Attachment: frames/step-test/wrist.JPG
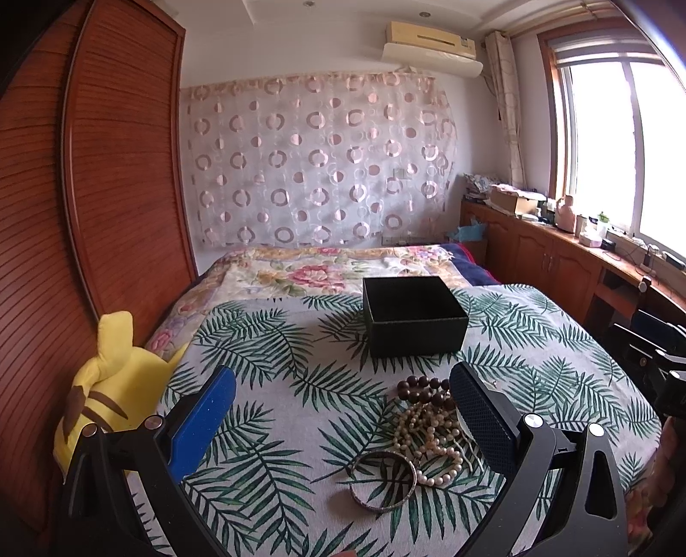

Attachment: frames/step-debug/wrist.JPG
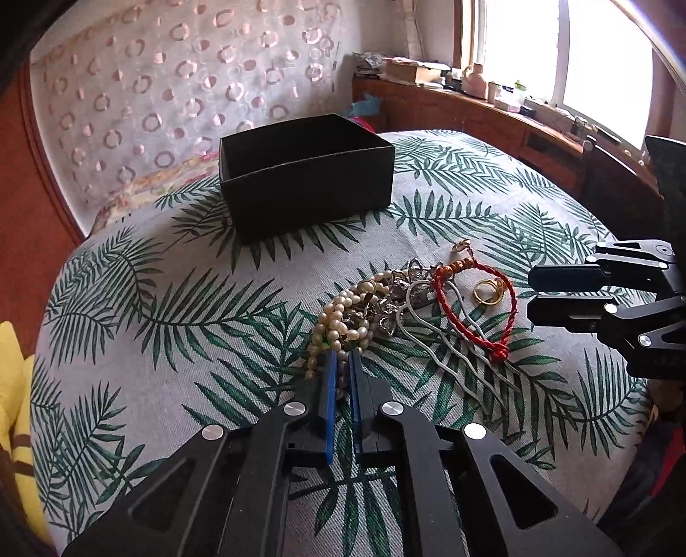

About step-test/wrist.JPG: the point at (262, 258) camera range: 1.40 m
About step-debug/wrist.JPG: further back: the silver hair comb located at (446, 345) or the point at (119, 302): The point at (119, 302)
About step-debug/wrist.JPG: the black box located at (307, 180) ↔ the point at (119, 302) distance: 0.18 m
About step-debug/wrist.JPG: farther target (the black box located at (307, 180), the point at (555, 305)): The black box located at (307, 180)
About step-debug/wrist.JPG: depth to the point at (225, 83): 1.28 m
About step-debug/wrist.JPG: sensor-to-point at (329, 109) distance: 1.79 m
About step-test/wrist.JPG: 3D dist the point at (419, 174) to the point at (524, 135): 1.05 m
